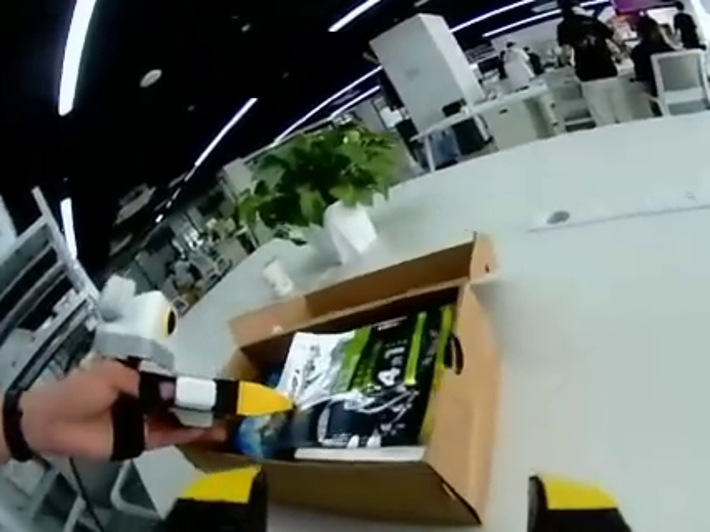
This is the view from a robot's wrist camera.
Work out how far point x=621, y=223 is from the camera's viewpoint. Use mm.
~347 millimetres

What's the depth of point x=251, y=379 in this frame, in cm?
~40.1 centimetres

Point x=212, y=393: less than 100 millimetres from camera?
no

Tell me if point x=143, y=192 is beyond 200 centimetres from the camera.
yes

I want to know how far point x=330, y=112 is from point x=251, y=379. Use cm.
~629.8 centimetres

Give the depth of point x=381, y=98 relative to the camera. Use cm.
~560.6 centimetres

